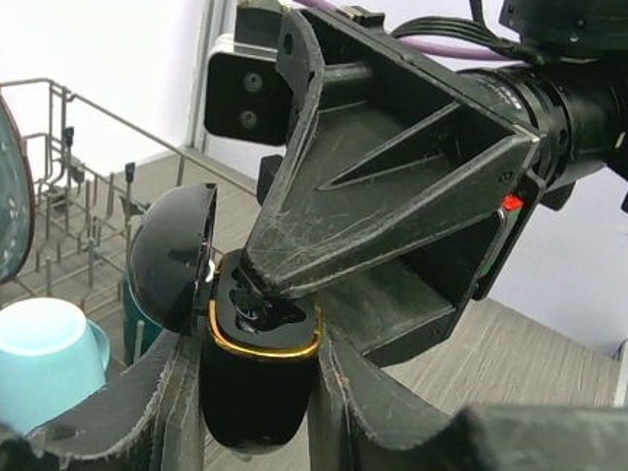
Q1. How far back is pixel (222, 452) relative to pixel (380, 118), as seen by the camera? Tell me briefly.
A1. Around 28.0 cm, I think.

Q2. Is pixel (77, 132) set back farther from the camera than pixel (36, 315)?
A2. yes

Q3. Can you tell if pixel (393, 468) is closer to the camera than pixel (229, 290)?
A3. yes

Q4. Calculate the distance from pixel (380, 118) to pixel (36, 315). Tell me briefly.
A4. Approximately 26.7 cm.

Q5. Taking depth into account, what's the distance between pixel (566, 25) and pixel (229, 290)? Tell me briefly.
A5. Approximately 16.9 cm.

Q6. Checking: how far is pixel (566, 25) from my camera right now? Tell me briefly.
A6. Its depth is about 21.4 cm.

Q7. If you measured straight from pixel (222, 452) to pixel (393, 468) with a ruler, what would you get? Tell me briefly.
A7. Straight line: 44.7 cm.

